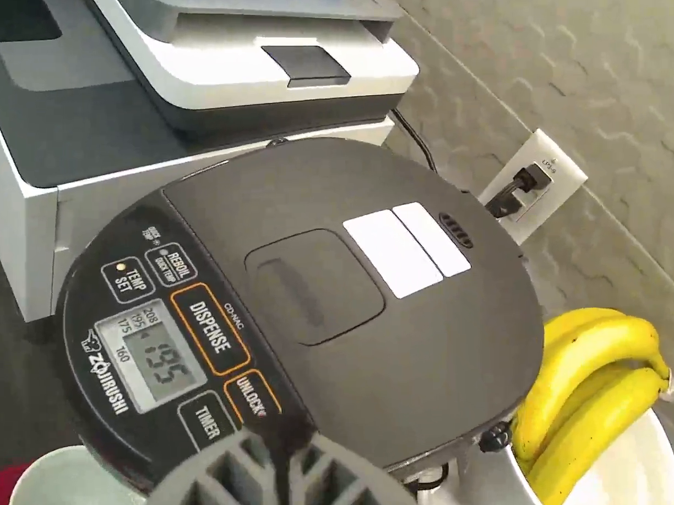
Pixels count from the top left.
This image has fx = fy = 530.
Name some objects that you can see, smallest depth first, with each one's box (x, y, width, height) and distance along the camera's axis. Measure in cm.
1. yellow banana: [514, 316, 156, 144]; 44.0 cm
2. yellow banana: [544, 308, 79, 44]; 47.1 cm

